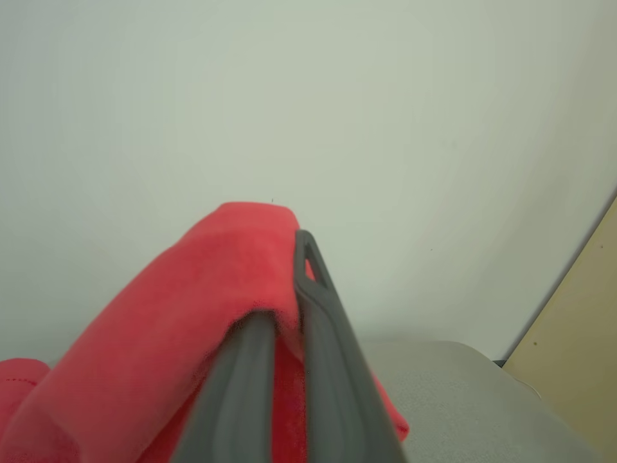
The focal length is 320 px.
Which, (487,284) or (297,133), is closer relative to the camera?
(297,133)

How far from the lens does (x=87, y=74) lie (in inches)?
19.39

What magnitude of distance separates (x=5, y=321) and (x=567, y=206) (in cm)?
128.8

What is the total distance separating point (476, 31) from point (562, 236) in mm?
547

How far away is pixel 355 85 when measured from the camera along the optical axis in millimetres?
681

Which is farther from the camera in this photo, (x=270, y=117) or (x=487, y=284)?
(x=487, y=284)

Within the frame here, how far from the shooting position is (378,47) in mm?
669

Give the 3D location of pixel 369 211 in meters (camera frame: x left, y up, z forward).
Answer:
(-0.148, 0.049, 0.818)

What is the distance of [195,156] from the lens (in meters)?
0.604

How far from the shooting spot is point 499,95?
32.98 inches

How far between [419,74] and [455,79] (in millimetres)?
101

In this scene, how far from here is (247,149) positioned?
640 mm

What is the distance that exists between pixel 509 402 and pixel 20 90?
1.185m

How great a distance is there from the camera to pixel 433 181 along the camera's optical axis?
0.863 m

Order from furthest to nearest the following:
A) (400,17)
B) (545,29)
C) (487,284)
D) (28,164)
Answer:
(487,284) > (545,29) > (400,17) > (28,164)

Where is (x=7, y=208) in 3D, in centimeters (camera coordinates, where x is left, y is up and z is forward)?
(53.5, 4.4, 50.9)

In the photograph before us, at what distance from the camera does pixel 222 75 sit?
0.573 metres

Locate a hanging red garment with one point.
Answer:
(171, 321)
